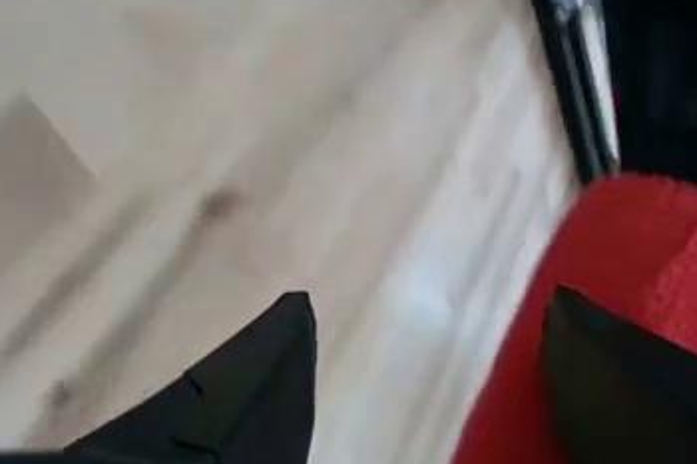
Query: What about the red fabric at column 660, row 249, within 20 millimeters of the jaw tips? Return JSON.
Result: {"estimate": false}
